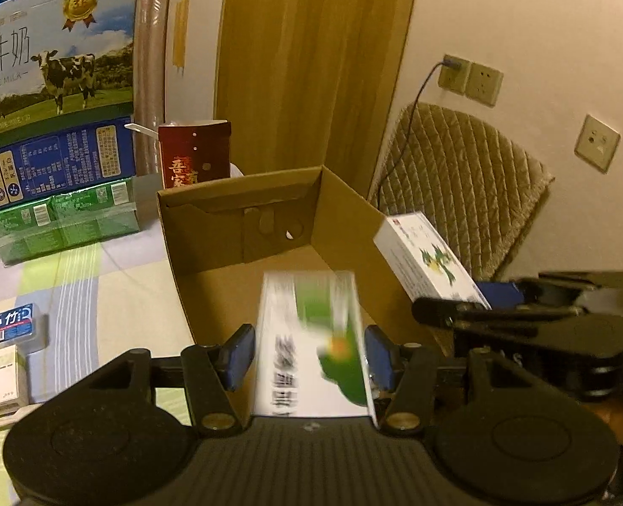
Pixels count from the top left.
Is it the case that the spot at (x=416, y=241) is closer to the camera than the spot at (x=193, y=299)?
Yes.
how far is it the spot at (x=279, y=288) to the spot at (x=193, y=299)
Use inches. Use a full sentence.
The estimated distance from the spot at (x=193, y=299) to the spot at (x=279, y=288) is 9.8 in.
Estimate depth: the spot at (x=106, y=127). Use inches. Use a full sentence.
From where the picture was taken, the spot at (x=106, y=127) is about 12.6 in away.
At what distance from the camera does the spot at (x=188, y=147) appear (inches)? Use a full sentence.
The depth at the spot at (x=188, y=147) is 14.9 in.
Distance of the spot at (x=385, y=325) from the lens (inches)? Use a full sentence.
In camera coordinates, the spot at (x=385, y=325) has a depth of 14.0 in.
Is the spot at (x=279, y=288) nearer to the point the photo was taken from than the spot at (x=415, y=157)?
Yes.
